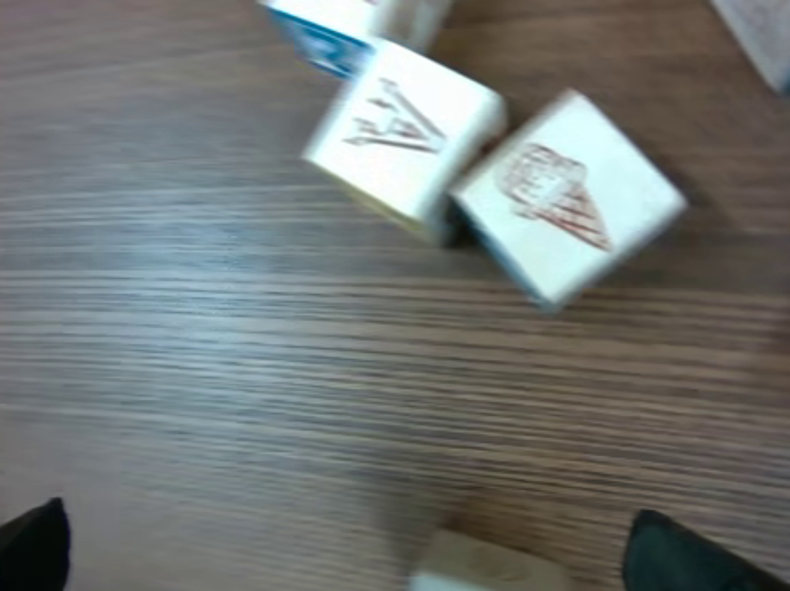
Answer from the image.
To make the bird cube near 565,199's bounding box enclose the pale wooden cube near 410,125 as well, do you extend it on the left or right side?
left
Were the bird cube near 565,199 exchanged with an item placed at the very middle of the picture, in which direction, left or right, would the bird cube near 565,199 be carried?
left
